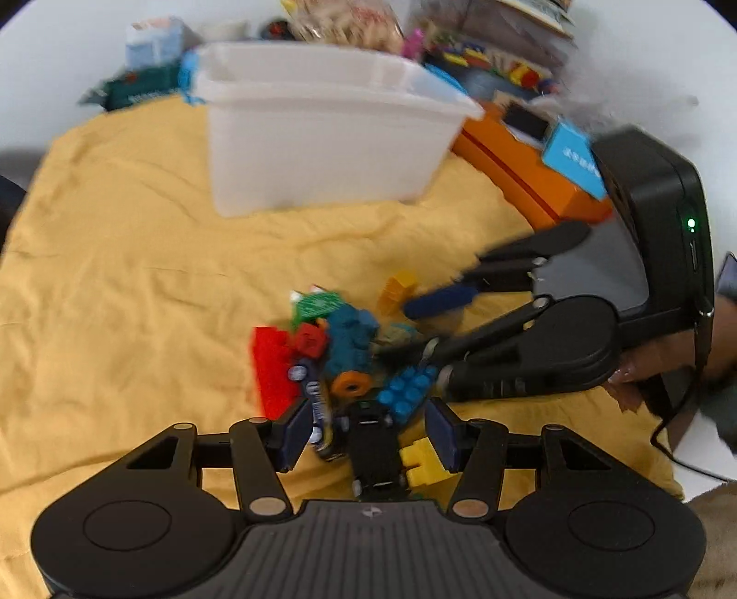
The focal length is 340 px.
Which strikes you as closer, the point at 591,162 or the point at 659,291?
the point at 659,291

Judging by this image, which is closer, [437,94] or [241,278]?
[241,278]

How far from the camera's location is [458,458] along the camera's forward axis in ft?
0.32

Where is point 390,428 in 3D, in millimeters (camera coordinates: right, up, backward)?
(12, -58, -193)

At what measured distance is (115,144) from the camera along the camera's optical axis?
29.4 cm

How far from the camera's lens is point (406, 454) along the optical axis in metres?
0.18

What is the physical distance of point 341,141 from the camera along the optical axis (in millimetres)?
269

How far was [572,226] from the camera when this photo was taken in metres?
0.18

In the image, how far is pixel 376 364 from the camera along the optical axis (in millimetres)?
218

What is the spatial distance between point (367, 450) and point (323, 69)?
0.41 metres

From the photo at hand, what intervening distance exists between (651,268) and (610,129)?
0.44 meters

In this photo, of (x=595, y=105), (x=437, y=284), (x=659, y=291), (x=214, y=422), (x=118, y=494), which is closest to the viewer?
(x=118, y=494)

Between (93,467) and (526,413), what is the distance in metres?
0.30

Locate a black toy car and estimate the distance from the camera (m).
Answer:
(373, 443), 0.184 m

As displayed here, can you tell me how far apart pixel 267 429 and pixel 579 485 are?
0.09 metres

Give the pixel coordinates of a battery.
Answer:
[320, 406]

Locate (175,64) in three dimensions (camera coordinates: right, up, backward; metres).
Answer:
(-0.321, 0.431, -0.369)

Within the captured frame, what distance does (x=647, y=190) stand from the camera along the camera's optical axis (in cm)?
8.2

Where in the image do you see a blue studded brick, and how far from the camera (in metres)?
[408, 387], 0.212 metres

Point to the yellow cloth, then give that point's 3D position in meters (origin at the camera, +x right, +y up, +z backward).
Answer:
(138,254), at (-0.192, 0.060, -0.233)

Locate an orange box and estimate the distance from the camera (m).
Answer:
(521,171), 0.411 m

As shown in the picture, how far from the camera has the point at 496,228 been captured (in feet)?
1.24

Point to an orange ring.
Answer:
(350, 385)
